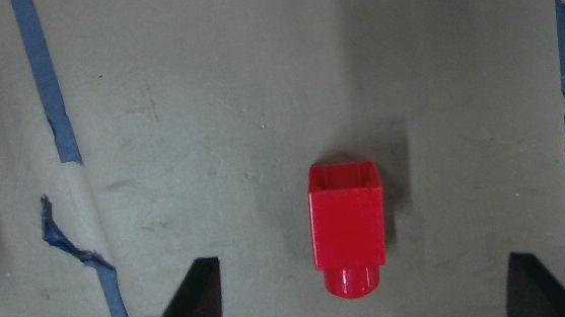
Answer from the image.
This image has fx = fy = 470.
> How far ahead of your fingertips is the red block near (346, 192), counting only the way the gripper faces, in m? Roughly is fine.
0.04 m
